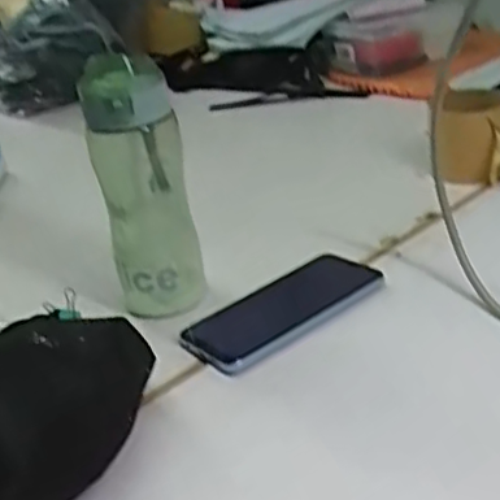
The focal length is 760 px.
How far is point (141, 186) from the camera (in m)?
0.575
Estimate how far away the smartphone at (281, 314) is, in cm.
60.8
